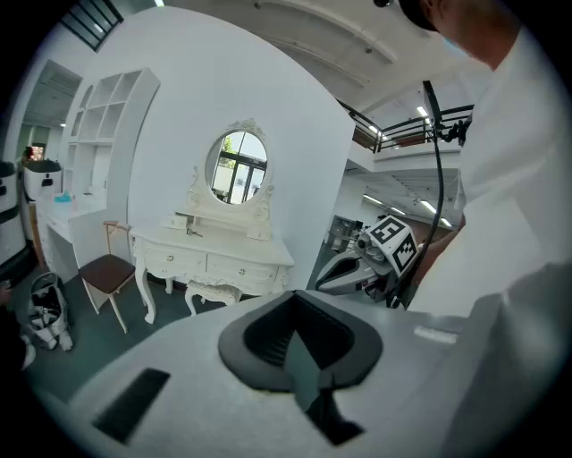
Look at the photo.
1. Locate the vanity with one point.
column 214, row 255
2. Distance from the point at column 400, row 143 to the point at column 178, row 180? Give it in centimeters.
487.8cm
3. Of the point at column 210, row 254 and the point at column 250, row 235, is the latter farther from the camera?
yes
